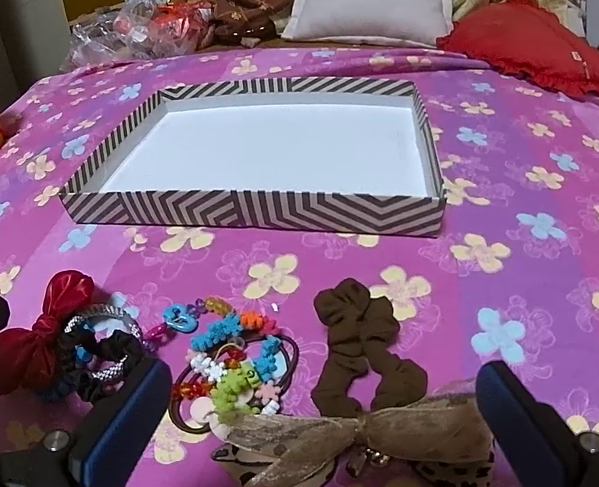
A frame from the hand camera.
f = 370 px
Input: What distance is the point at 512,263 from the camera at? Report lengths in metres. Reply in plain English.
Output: Maybe 0.232 m.
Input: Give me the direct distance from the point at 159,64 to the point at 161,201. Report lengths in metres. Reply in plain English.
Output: That's roughly 0.589 m.
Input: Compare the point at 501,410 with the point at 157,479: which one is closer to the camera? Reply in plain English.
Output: The point at 501,410 is nearer the lens.
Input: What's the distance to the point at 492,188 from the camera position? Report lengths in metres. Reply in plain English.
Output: It's 0.294 m away.
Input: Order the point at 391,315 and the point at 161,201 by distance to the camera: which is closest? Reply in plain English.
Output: The point at 391,315, by the look of it.
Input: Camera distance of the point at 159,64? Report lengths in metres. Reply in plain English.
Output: It's roughly 0.692 m from the lens.
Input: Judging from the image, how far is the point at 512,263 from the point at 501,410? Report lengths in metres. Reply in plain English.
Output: They're about 0.181 m apart.
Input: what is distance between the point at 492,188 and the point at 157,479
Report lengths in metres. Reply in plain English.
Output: 0.333 m
